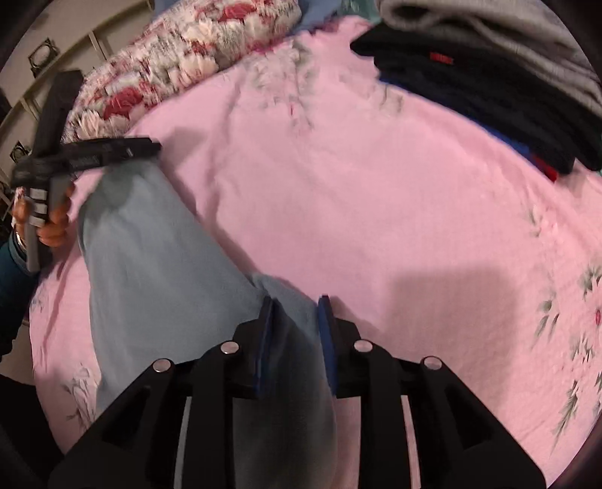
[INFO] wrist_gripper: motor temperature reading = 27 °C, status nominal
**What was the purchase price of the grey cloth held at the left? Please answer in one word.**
Unknown

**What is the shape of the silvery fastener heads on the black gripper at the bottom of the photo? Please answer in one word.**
Round

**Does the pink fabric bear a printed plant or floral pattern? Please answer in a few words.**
Yes, it does.

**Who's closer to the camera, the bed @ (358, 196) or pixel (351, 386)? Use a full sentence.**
Measured from the camera, the closer of the bed @ (358, 196) and pixel (351, 386) is pixel (351, 386).

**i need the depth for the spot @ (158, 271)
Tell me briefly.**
The spot @ (158, 271) is at a depth of 14.3 cm.

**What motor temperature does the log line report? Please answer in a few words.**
27 °C

